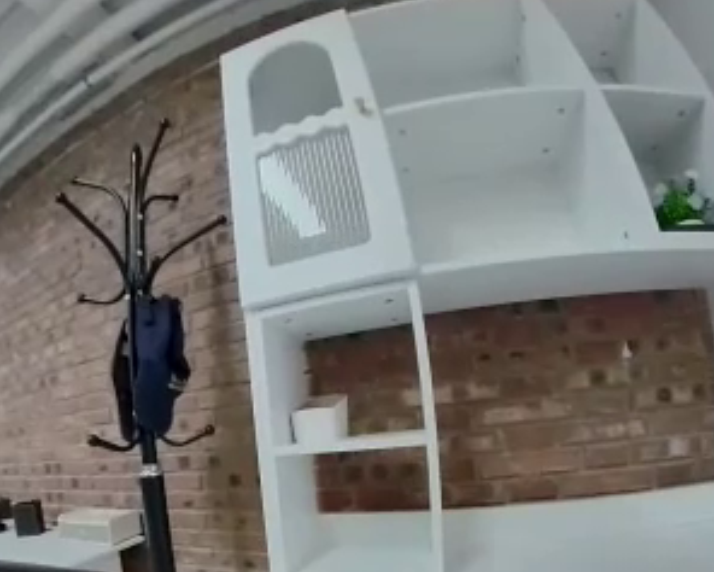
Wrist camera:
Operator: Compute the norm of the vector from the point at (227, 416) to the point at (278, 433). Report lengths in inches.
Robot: roughly 15.8 inches
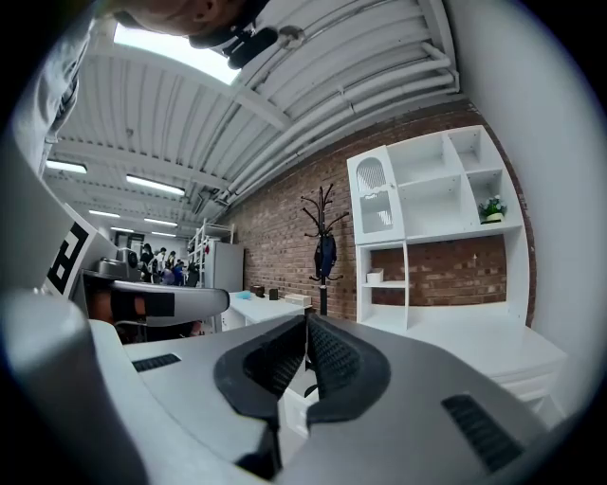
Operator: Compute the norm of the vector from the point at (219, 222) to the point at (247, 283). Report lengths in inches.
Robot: roughly 104.8 inches
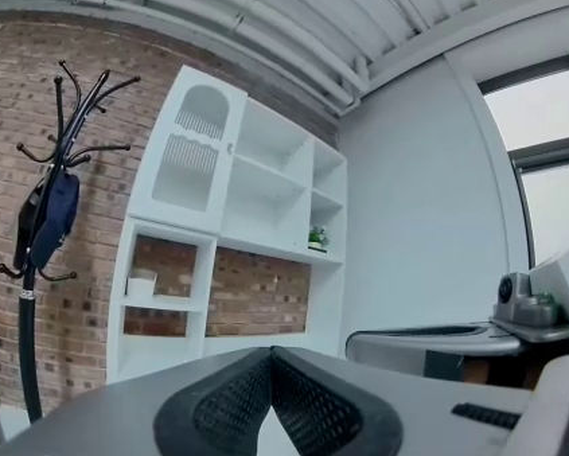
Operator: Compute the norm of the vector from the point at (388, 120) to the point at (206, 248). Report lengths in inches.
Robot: roughly 62.8 inches
